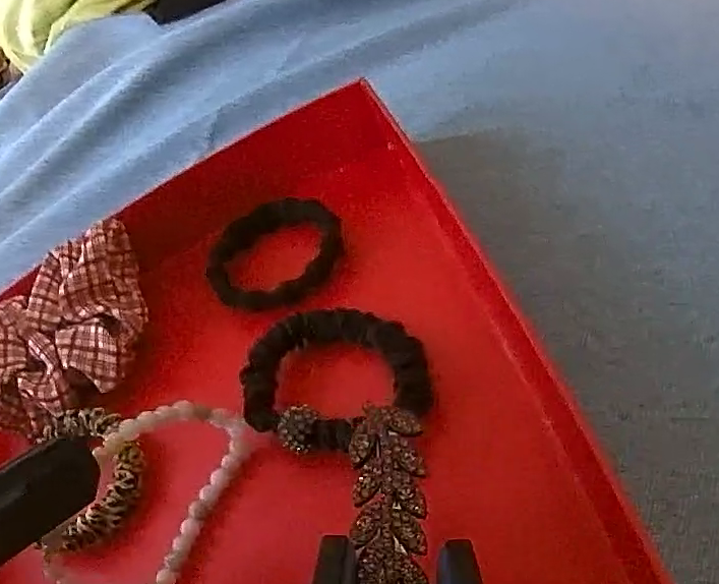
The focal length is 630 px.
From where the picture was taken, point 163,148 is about 34.7 centimetres away.
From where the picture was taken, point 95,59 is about 49.9 centimetres away.
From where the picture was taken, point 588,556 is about 12.5 centimetres away.
